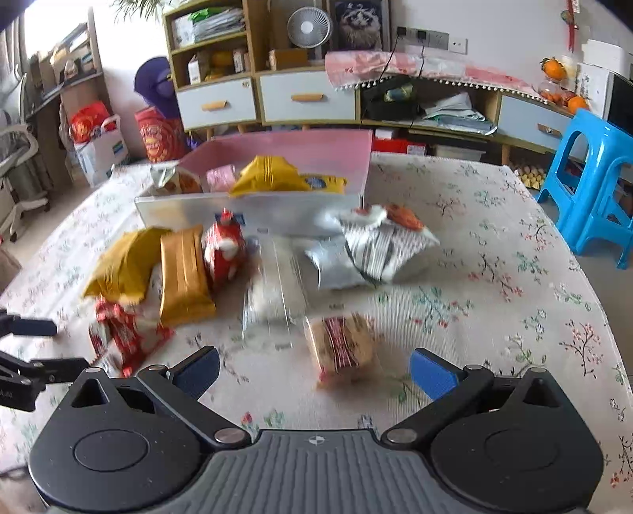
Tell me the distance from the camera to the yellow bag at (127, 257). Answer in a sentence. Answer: The yellow bag at (127, 257) sits about 21.9 cm away.
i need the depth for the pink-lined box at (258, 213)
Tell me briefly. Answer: Maybe 26.1 cm.
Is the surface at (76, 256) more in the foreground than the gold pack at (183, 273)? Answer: no
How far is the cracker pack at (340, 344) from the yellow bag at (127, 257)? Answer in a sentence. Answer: I'd say 19.6 cm.
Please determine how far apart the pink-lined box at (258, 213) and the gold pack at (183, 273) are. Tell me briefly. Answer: About 9.1 cm.
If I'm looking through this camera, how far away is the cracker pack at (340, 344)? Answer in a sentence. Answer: That's 16.6 cm.
